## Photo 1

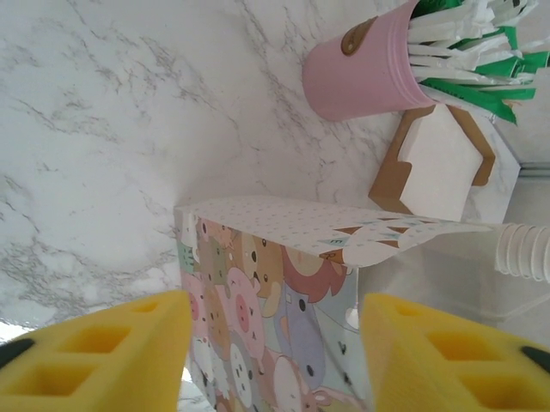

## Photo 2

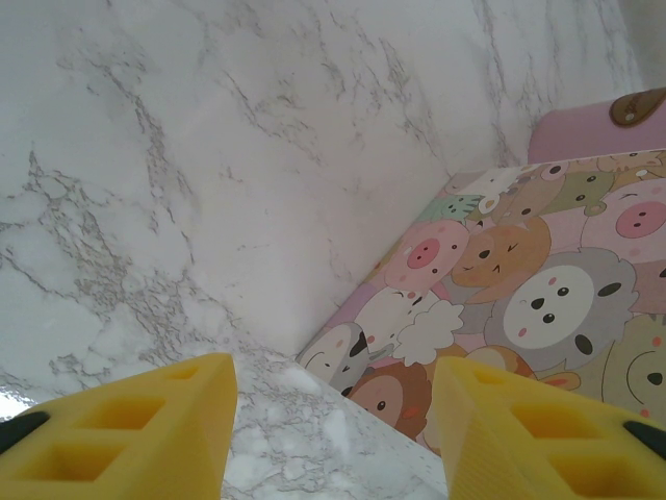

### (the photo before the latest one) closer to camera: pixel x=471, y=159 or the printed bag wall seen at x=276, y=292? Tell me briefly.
The printed bag wall seen at x=276, y=292, it seems.

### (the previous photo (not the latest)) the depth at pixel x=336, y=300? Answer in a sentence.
It's about 6.0 in away.

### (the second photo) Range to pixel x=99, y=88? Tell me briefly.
Depth: 8.1 in.

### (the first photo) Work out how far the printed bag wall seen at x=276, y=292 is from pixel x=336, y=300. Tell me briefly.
Best guess: 2.0 in.

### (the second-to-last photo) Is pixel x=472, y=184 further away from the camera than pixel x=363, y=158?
Yes.

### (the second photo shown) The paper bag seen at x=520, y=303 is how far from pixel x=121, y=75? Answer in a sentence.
My estimate is 9.3 in.

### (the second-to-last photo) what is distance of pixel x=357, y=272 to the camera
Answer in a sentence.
Its depth is about 5.6 in.

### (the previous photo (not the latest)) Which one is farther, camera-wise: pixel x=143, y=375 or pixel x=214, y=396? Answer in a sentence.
Pixel x=214, y=396 lies farther out.

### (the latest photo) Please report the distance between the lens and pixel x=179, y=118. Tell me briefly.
About 8.9 in.

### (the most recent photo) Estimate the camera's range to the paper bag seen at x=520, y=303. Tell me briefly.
Estimated at 8.0 in.

